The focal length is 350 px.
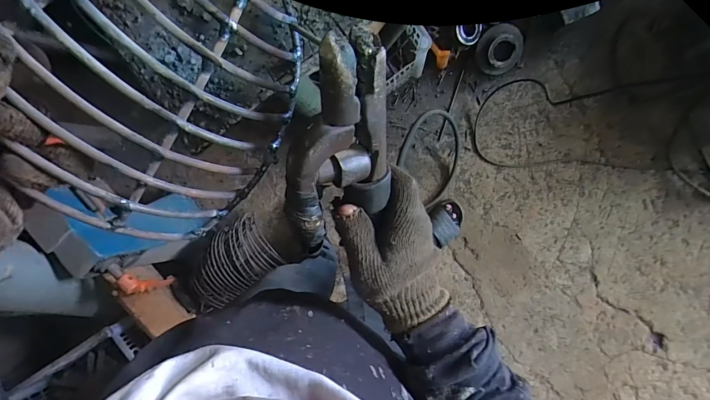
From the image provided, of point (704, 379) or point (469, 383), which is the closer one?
point (469, 383)

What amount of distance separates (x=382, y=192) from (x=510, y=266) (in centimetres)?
100.4

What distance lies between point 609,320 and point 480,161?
0.66m

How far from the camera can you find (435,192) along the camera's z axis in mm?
1135

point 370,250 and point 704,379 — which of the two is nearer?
point 370,250

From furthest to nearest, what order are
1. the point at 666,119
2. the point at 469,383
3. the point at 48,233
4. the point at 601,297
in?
the point at 601,297 → the point at 666,119 → the point at 48,233 → the point at 469,383

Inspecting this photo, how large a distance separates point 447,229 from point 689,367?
921 millimetres

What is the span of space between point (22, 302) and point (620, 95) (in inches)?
62.93

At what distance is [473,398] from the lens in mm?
279

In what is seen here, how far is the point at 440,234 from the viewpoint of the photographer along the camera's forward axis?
1085 mm

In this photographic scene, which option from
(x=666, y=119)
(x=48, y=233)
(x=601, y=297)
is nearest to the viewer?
(x=48, y=233)

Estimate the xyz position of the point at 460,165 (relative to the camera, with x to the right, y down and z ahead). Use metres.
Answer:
(0.333, -0.110, 1.118)

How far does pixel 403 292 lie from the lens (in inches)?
11.57

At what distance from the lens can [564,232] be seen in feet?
3.64

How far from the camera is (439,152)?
112.7 centimetres

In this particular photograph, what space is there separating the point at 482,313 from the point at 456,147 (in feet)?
1.80

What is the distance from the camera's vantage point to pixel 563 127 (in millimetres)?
1062

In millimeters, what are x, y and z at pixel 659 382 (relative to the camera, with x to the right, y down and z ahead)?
(1005, 601, 1167)

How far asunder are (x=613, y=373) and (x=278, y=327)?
1.35 m

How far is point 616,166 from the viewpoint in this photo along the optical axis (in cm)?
105.7

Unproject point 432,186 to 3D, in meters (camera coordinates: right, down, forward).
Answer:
(0.249, -0.044, 1.132)

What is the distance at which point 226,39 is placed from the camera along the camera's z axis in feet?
0.66

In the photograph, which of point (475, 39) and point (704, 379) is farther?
point (704, 379)
